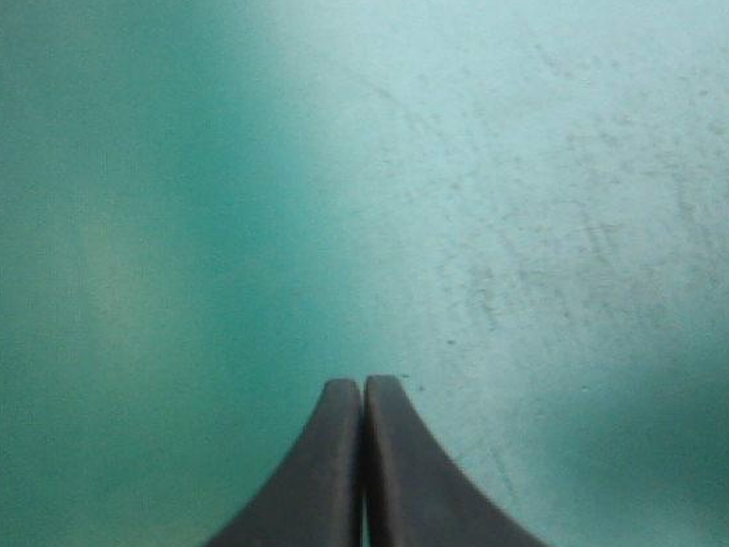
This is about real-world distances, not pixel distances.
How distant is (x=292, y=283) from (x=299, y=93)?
0.14m

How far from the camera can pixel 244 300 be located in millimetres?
373

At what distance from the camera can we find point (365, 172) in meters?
0.40

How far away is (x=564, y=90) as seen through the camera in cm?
39.6

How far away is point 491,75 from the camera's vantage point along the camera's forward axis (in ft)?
1.34

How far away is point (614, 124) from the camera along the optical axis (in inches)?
15.08

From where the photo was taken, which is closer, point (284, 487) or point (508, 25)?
point (284, 487)

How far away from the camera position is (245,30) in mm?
451

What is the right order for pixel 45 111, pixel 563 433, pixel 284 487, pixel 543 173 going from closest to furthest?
pixel 284 487
pixel 563 433
pixel 543 173
pixel 45 111

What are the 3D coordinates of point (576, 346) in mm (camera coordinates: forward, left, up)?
(338, -109, -37)

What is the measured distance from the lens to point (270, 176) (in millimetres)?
403

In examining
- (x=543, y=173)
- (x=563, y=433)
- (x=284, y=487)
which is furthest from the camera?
(x=543, y=173)

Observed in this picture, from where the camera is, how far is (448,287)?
35.9cm

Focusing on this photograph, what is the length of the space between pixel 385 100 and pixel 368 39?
5.1cm

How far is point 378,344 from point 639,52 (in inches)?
9.49

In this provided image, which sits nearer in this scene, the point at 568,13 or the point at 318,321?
the point at 318,321

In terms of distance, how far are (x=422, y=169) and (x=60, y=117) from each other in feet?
0.83

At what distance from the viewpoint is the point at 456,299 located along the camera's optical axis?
356 millimetres

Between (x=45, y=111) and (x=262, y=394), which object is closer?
(x=262, y=394)

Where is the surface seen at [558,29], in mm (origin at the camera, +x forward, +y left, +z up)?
(414, -124, 156)

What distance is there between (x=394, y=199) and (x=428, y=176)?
25 millimetres

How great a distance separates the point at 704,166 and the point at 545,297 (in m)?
0.12

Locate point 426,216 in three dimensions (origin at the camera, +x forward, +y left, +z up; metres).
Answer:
(0.378, -0.036, 0.033)
